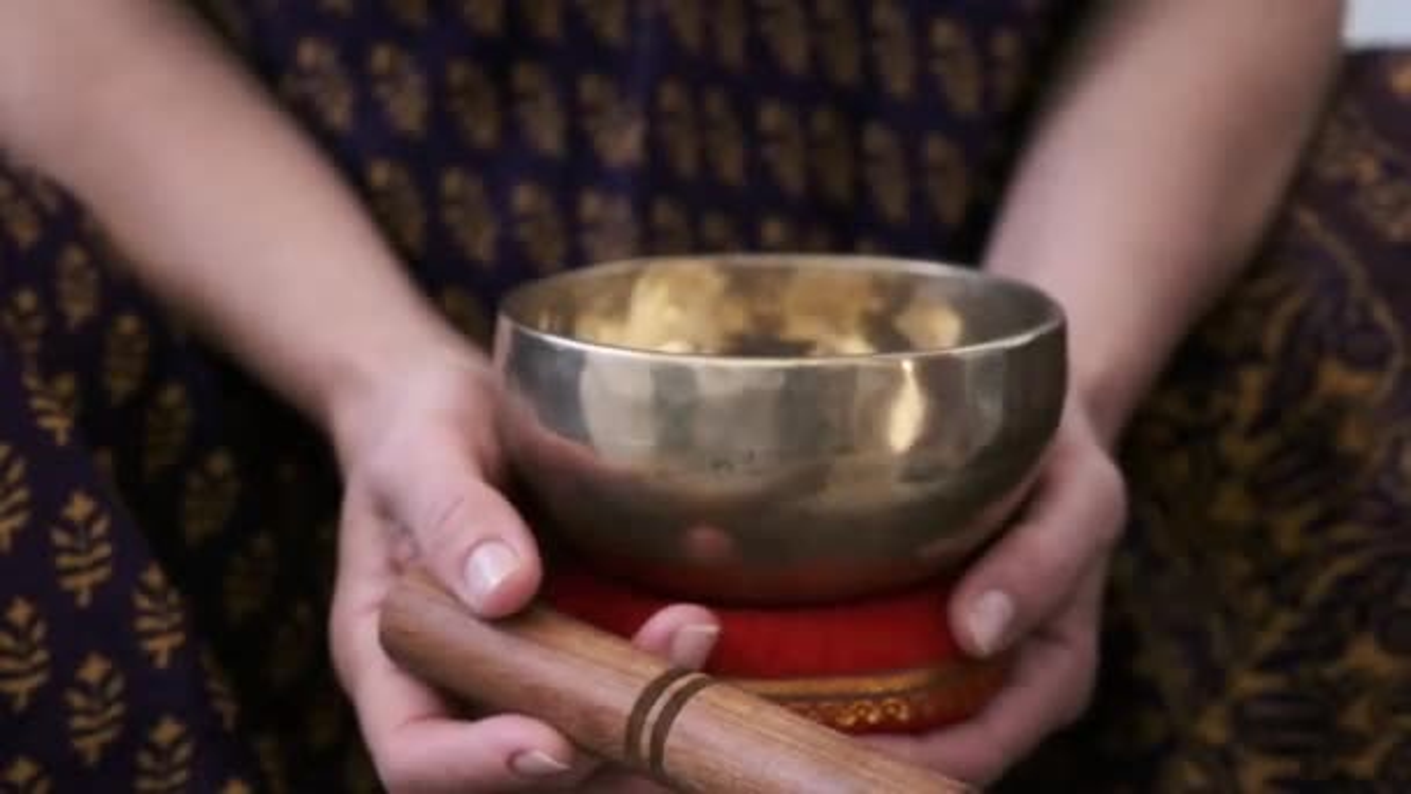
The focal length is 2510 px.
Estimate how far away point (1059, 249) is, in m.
0.729
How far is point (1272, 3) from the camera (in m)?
0.763
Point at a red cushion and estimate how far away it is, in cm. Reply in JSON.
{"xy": [818, 651], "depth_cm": 55.3}
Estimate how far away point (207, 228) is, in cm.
71.1
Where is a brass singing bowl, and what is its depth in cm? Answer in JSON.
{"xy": [778, 419], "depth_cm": 52.3}
